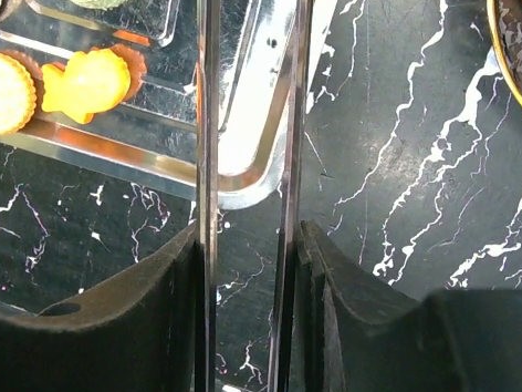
**Question:** If the image were rotated by four quarter turns, would the steel tray at 138,142 sit on the right or left?
Options: left | right
**Answer:** left

**Question:** Could the gripper sweep through the whole right half of the photo and hit the part of the steel tray at 138,142?
Options: yes | no
**Answer:** no

